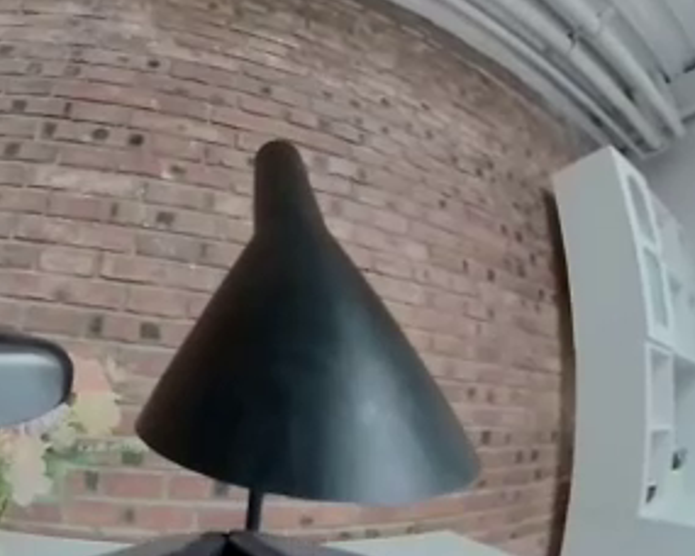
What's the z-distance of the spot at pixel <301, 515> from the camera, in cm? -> 67.7
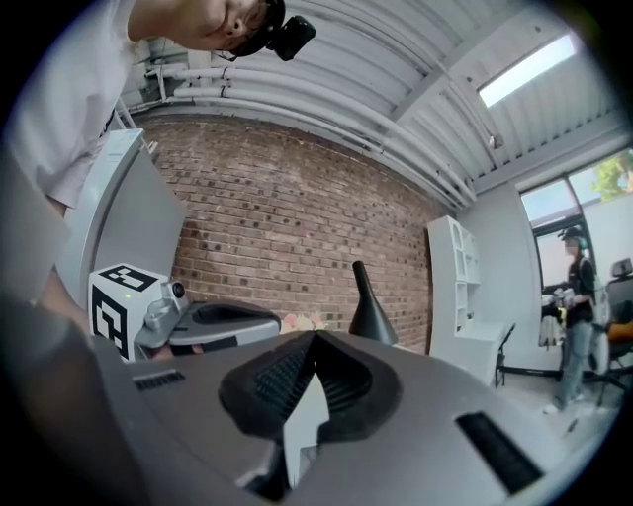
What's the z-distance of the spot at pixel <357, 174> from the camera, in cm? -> 131.0
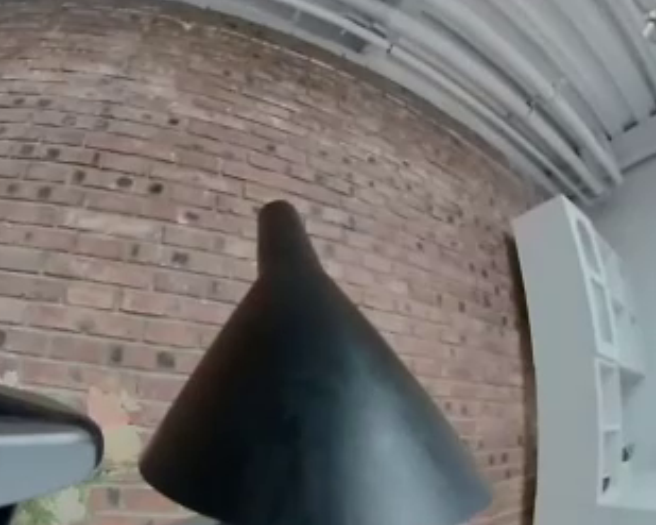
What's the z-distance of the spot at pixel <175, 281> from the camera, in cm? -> 67.0
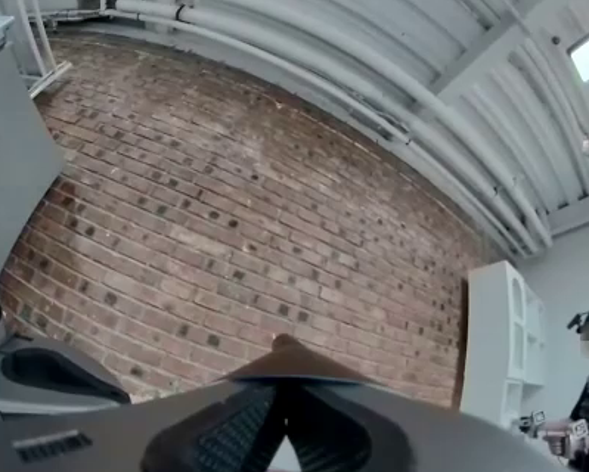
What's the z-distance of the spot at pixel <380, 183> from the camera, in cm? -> 127.6
